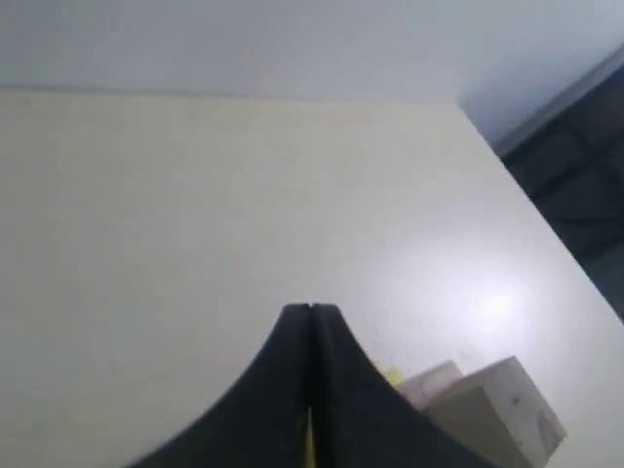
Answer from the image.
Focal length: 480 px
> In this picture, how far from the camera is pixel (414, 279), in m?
0.606 metres
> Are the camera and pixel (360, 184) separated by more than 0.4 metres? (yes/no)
Yes
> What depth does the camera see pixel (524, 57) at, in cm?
93.5 centimetres
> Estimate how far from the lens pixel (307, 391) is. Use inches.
3.6 inches
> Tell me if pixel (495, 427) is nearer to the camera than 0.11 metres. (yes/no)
No
